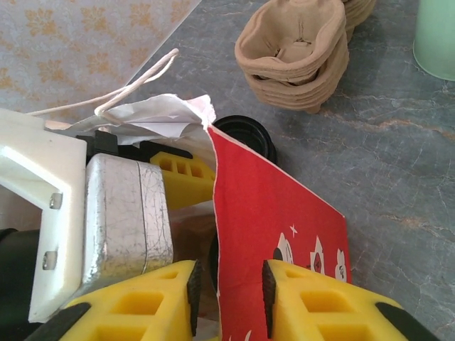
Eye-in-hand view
If I add a logo on one half, which half makes it overlap the green straw cup @ column 435, row 30, right or left? Answer in JSON.
Answer: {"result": "right"}
Which side edge of the image does the lid @ column 245, row 129 fail to be nearer to than the green straw cup @ column 435, row 30, right or left? Answer in JSON.
Answer: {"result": "right"}
Sweeping your gaze up the frame from its lower edge, which would you notice first, the lid @ column 245, row 129 or the green straw cup @ column 435, row 30? Answer in JSON.
Answer: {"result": "the lid"}
Scanning this photo from bottom to top, which do you reach first, the green straw cup @ column 435, row 30 or the lid @ column 245, row 129? Answer in JSON.
Answer: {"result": "the lid"}
